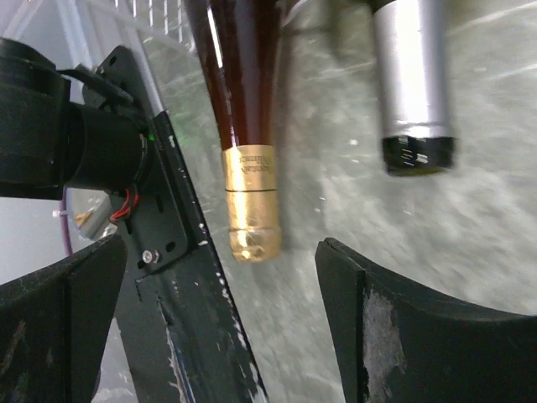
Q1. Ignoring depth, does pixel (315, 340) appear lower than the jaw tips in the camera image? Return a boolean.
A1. True.

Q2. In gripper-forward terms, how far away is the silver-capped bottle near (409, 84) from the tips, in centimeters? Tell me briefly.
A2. The axial distance from the jaws to the silver-capped bottle near (409, 84) is 4.5 cm.

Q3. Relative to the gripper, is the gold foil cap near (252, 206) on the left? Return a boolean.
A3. False

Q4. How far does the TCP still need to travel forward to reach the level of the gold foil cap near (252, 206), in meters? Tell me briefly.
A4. The axial distance from the jaws to the gold foil cap near (252, 206) is 0.042 m.

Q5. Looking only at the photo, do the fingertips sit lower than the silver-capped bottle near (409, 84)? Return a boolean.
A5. True.

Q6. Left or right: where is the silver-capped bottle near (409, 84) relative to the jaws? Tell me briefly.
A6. The silver-capped bottle near (409, 84) lies to the gripper's right.

